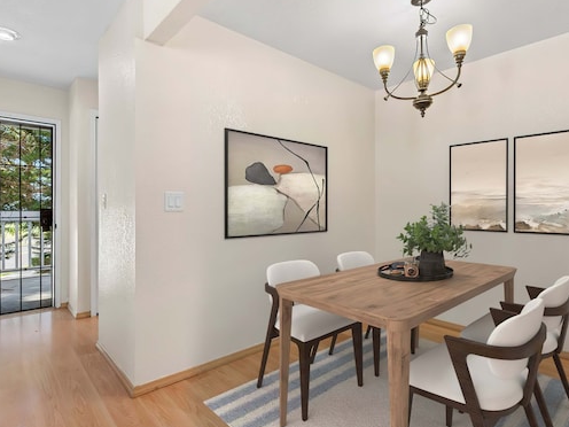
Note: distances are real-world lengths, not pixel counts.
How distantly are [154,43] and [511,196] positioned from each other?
9.81 ft

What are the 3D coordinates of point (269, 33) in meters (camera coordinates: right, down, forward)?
(-0.12, -1.38, 2.59)

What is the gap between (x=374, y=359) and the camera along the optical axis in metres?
2.36

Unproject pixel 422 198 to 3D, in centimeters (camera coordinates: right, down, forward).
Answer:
(141, -16, 346)

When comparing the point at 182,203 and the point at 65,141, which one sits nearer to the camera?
the point at 182,203

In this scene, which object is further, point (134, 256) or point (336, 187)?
point (336, 187)

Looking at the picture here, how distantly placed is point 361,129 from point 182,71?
208 centimetres

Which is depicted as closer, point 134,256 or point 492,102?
point 134,256

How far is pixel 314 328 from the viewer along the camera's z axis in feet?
6.38

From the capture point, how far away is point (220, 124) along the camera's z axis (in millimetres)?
2470

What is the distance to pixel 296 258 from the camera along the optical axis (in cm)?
303

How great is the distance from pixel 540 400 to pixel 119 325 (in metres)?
2.46

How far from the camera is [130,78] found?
2.14 meters

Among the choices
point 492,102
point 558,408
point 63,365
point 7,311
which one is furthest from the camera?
point 7,311

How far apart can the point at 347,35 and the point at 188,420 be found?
9.23ft

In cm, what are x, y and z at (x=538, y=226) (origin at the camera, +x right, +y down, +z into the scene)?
(205, 11, 274)

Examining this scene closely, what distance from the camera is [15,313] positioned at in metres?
3.59

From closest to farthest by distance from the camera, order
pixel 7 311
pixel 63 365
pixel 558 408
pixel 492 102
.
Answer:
pixel 558 408 → pixel 63 365 → pixel 492 102 → pixel 7 311

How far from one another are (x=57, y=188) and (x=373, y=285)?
3681mm

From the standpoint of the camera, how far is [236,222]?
2.58 metres

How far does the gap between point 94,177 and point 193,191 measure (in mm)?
1874

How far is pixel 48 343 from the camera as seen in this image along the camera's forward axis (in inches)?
112

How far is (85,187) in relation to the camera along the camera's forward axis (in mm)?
3551
